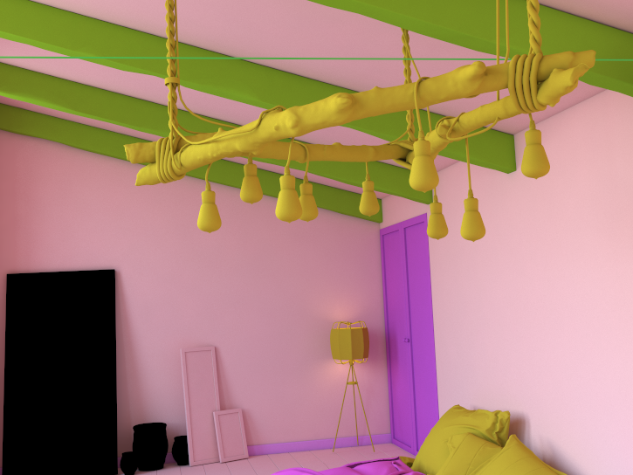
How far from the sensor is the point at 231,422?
8813mm

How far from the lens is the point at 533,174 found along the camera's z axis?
2.76m

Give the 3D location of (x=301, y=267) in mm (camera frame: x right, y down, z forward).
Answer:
(-177, 361, 9280)

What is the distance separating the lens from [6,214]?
8646 millimetres

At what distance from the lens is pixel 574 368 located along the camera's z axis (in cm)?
519

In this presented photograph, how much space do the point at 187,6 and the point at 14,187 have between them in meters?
4.72

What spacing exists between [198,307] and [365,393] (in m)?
2.24

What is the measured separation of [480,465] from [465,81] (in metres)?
3.65

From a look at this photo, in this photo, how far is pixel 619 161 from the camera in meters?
4.62

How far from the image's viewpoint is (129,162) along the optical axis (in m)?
8.98

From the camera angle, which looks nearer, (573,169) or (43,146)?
(573,169)

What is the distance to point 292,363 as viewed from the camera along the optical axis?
9.15m

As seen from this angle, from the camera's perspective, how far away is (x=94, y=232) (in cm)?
883

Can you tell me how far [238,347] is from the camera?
356 inches

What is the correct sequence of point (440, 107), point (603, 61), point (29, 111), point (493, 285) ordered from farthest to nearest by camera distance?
point (29, 111) → point (493, 285) → point (440, 107) → point (603, 61)

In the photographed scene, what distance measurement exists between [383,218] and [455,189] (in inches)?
90.0

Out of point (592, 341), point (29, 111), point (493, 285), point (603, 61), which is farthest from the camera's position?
point (29, 111)

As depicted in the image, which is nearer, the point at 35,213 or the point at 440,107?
the point at 440,107

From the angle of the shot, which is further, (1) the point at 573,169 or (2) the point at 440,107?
(2) the point at 440,107

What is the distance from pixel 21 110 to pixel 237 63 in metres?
4.13

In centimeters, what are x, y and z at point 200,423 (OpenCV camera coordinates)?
(-129, 208, 866)

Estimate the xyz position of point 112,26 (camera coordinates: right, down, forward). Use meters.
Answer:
(-1.42, -1.47, 5.40)

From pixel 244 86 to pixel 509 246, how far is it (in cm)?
240
